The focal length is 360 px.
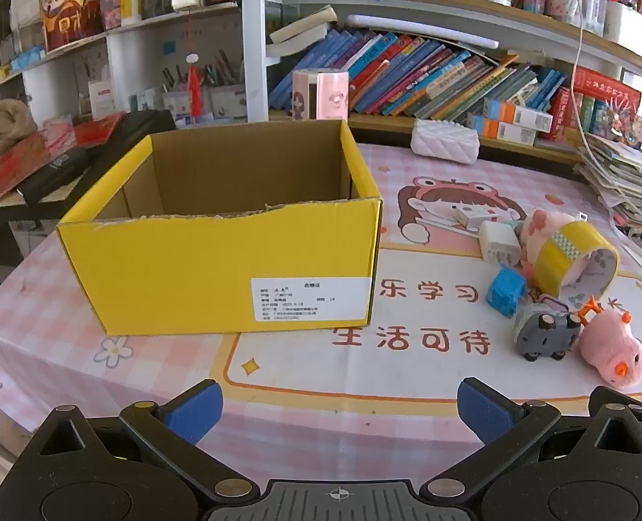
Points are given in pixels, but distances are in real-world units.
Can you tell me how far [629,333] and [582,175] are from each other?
0.549 metres

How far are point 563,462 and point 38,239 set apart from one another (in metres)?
1.377

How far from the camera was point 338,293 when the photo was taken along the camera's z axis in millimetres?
269

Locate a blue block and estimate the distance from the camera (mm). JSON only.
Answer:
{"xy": [505, 292], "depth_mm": 296}

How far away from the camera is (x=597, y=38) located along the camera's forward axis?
449 millimetres

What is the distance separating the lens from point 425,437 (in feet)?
0.691

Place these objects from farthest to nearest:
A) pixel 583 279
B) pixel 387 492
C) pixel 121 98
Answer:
pixel 121 98 → pixel 583 279 → pixel 387 492

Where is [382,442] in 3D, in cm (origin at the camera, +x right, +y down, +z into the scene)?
(4.0, 11.9, 21.5)

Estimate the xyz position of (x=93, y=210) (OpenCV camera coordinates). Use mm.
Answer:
(-188, -45, 257)

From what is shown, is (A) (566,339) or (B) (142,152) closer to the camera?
(A) (566,339)

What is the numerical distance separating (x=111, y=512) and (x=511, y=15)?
0.799m

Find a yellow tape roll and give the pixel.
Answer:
[576,263]

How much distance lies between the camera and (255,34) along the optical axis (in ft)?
1.926

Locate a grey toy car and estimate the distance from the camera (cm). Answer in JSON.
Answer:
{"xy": [546, 333], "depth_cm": 24.3}

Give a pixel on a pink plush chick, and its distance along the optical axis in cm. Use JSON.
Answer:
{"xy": [615, 353], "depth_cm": 21.7}

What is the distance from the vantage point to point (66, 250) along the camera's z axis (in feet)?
0.736

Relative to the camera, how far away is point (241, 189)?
42.4 cm

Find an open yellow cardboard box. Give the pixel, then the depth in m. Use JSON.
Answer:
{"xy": [223, 270], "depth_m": 0.245}

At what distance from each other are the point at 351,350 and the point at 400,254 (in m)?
0.143

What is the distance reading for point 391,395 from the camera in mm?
239

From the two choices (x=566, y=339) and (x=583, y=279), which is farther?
(x=583, y=279)

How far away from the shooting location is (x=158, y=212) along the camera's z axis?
0.404 metres
